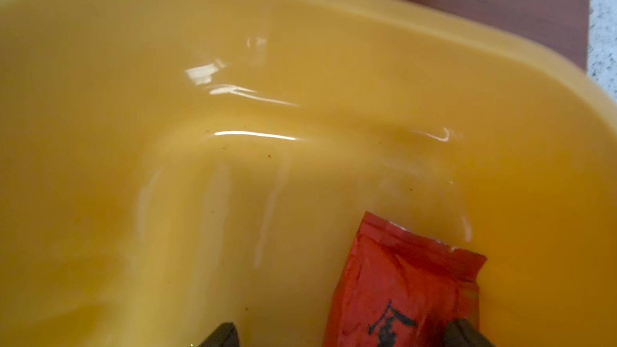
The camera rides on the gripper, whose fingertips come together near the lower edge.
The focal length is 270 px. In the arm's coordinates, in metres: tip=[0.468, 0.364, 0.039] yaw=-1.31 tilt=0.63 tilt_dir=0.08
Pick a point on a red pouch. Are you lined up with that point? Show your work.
Red pouch: at (406, 287)
Where the gripper would land if it went straight down: (342, 335)
Offset right in the image ≈ 0.022 m
Offset up in the image ≈ 0.017 m
Image right, in the arm's axes = (cos(yaw), sin(yaw)) = (cos(-1.31), sin(-1.31)) = (0.258, -0.966)
Image up, in the arm's axes = (-sin(yaw), cos(yaw)) = (0.966, 0.258)
Move = offset right · image right + offset up · image up = 0.022 · (0.258, -0.966) + 0.017 · (0.966, 0.258) = (0.022, -0.017) m
New position = tip + move = (0.468, 0.364) + (0.022, -0.017) = (0.490, 0.347) m
Distance to move = √(0.022² + (-0.017)²) = 0.028 m
Lined up (within 0.02 m)? 0.028 ≥ 0.02, so no
